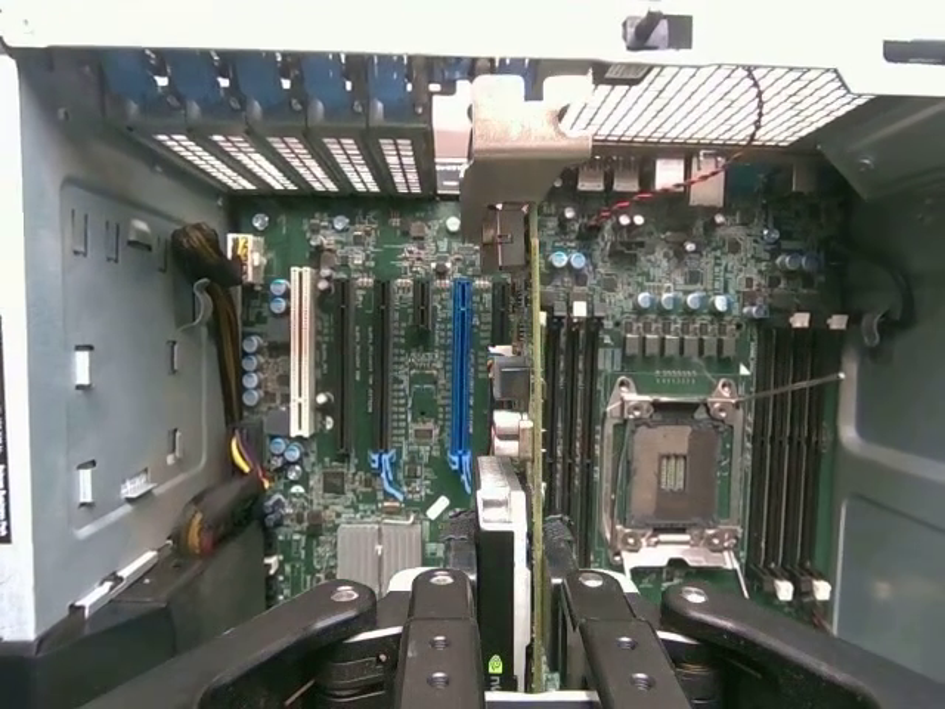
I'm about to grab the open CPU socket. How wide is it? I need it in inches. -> 3.1 inches.
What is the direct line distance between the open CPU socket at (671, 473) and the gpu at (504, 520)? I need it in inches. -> 8.3 inches.
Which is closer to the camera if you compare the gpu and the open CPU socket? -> The gpu.
